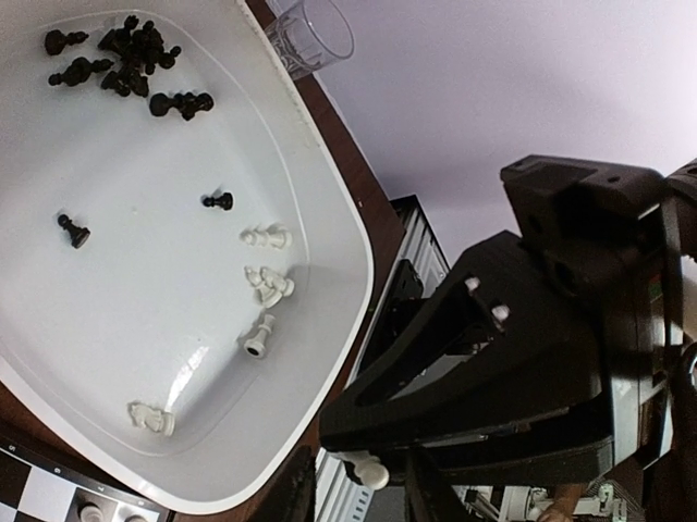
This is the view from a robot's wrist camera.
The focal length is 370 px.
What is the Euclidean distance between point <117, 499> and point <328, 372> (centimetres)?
roughly 18.4 centimetres
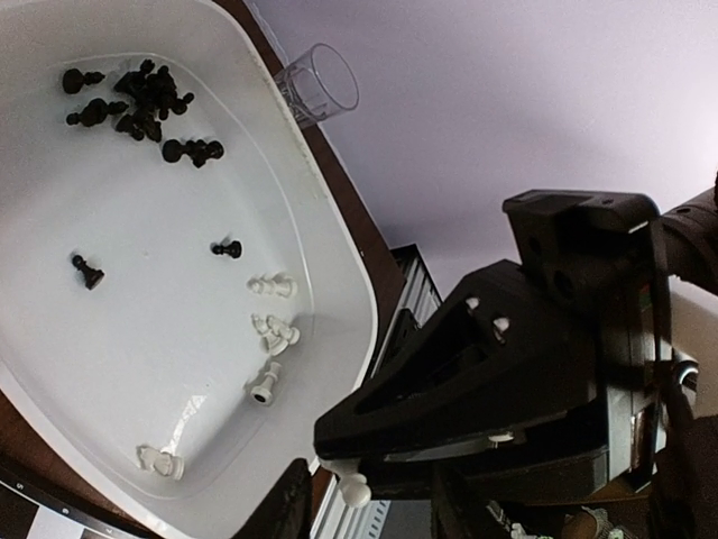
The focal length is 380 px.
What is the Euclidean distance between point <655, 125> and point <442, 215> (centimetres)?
roughly 35.4 centimetres
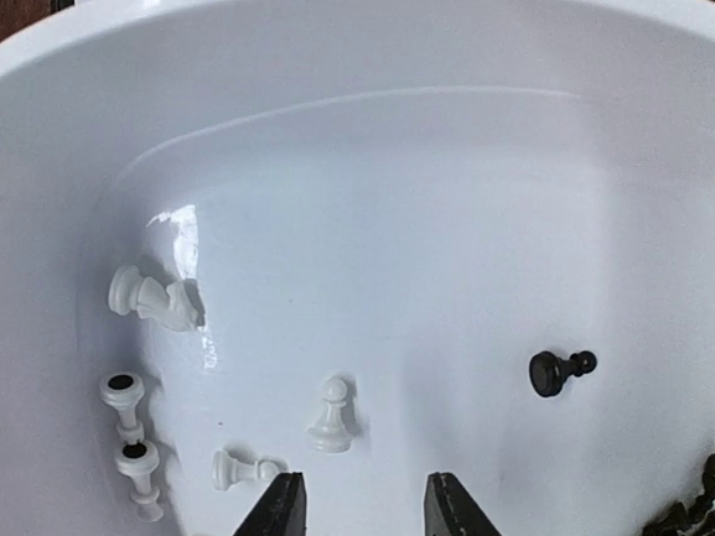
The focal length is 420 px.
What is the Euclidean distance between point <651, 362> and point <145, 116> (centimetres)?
roughly 18.8 centimetres
